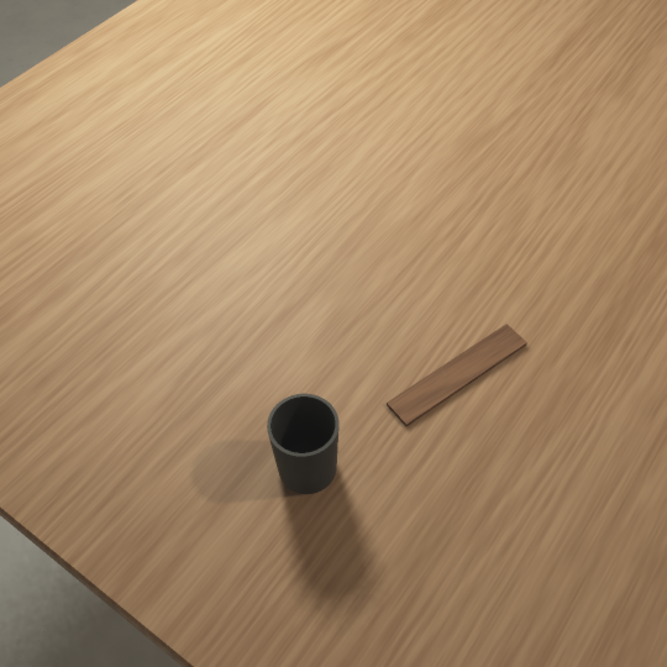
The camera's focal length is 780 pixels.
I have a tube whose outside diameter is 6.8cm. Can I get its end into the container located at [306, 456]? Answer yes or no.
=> No
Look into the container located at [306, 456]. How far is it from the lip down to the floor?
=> 5.8cm
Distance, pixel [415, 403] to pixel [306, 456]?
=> 11.8cm
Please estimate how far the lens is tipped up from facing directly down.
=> 36 degrees
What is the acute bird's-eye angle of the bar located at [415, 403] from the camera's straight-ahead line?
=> 56 degrees
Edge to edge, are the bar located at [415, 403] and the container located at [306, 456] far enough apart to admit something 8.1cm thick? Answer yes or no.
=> No
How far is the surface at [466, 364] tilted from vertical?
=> 90 degrees
